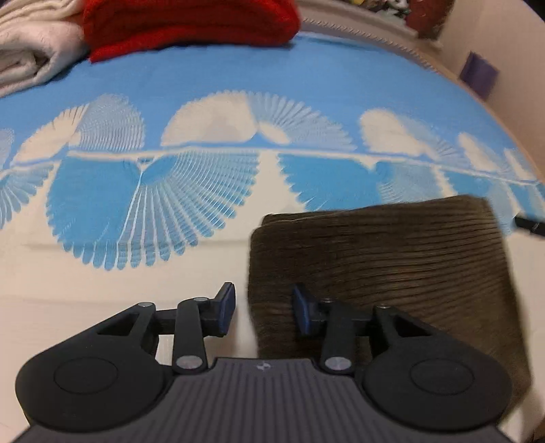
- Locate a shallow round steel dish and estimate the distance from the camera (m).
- No shallow round steel dish in view, so I can't say.
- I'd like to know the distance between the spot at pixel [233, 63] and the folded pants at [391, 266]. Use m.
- ~0.514 m
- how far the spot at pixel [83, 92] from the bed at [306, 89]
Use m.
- ~0.459 m
